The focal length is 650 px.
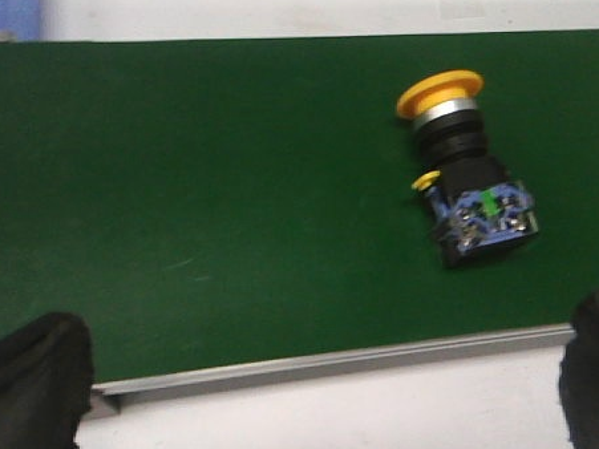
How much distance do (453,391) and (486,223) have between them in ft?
0.357

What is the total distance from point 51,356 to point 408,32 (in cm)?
35.6

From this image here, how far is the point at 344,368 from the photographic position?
1.064 ft

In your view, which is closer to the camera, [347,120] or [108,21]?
[347,120]

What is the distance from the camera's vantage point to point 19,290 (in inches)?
10.01

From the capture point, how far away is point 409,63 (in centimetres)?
31.4

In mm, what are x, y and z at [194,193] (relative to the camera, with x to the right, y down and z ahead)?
(-44, -13, 277)

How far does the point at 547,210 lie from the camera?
0.294m

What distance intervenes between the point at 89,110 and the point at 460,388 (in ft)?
0.727

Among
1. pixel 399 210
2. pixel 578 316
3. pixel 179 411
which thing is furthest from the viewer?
pixel 179 411

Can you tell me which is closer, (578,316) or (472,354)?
(578,316)

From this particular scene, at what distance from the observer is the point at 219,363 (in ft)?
0.831

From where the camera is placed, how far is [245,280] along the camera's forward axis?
26.6cm

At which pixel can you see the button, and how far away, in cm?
(468, 174), 27.1 cm

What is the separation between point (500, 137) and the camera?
0.999ft

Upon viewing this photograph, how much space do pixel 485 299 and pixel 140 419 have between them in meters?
0.167

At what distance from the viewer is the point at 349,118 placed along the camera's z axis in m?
0.299

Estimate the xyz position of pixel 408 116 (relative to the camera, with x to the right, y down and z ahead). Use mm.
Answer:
(51, -50, 299)
